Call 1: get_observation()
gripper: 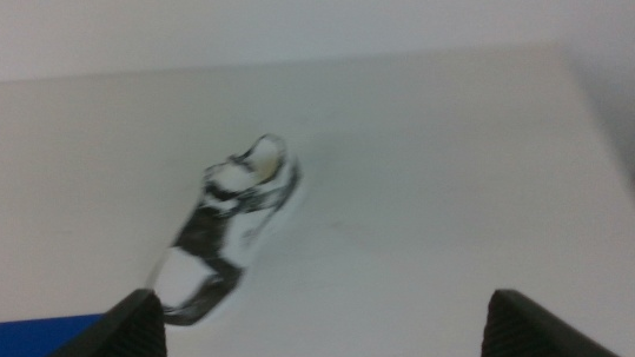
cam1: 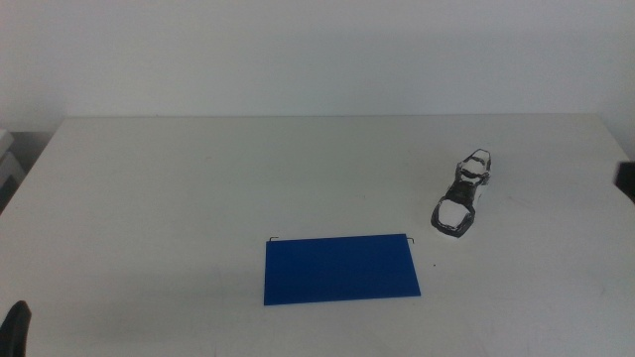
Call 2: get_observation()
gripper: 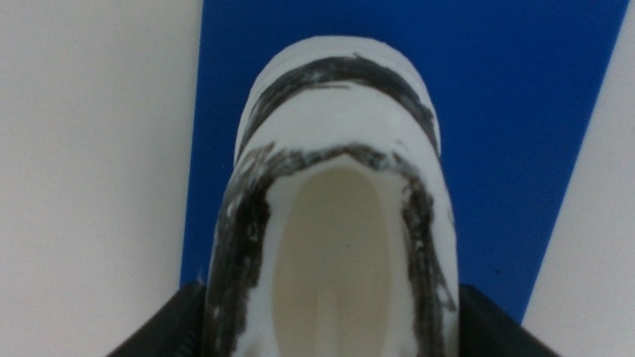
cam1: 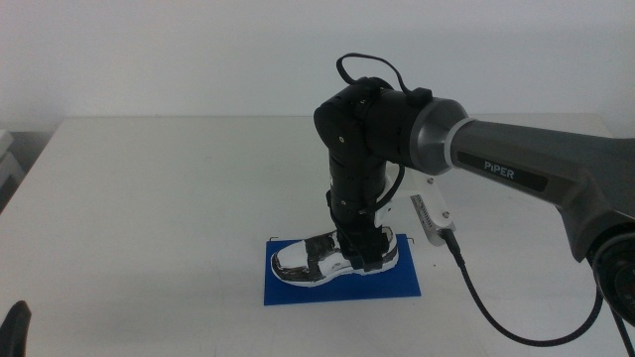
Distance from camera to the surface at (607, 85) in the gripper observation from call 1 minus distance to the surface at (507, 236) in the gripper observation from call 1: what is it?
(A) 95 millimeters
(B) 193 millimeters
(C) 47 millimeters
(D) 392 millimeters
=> B
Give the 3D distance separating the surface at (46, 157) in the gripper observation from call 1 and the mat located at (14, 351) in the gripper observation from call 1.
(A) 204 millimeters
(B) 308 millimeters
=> A
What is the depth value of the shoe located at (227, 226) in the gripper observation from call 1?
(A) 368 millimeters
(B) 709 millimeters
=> A
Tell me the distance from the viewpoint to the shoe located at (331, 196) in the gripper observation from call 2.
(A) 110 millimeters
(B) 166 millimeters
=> A
